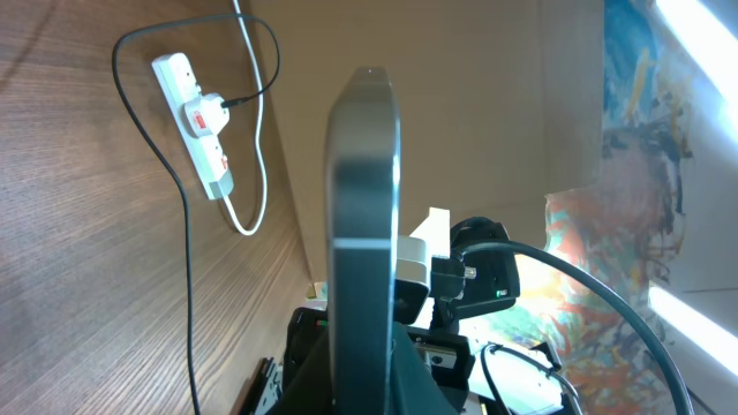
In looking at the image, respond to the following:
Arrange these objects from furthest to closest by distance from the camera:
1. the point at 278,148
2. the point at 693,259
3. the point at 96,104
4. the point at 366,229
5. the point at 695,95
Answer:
the point at 693,259 > the point at 695,95 > the point at 278,148 > the point at 96,104 > the point at 366,229

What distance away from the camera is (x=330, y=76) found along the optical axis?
0.870 meters

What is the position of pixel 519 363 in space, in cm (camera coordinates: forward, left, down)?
(36.9, -14.8, 15.4)

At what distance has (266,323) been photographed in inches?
27.84

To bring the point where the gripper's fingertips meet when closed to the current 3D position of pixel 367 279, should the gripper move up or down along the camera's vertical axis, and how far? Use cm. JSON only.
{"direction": "up", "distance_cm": 2.3}

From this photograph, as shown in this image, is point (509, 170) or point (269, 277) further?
point (509, 170)

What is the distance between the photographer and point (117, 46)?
0.404 m

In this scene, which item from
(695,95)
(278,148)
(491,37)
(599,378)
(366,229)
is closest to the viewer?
(366,229)

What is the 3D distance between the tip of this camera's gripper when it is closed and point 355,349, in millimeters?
37

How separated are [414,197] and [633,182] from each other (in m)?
2.266

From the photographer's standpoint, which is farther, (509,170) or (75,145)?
(509,170)

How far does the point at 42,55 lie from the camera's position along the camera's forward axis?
31.7 cm

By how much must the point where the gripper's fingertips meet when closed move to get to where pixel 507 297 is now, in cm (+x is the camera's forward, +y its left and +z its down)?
(15.7, -9.4, 2.7)

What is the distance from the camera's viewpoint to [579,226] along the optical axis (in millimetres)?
2603

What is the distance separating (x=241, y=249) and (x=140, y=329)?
0.264 m

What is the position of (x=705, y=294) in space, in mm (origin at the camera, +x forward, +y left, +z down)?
(2524, -2287, 586)

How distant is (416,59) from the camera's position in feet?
2.769

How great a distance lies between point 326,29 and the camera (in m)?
0.835

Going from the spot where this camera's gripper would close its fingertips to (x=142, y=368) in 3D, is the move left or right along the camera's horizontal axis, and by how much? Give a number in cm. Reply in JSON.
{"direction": "left", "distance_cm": 23.2}

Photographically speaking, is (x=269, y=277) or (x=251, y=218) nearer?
(x=251, y=218)

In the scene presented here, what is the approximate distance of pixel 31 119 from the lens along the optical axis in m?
0.300

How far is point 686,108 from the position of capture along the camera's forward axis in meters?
2.323

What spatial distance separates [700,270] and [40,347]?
137.48 inches

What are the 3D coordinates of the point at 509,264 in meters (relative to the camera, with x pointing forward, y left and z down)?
(0.247, -0.092, 0.037)

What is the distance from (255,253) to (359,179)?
689 millimetres

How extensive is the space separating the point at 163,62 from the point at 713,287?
3534 millimetres

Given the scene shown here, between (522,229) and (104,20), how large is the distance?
0.930 meters
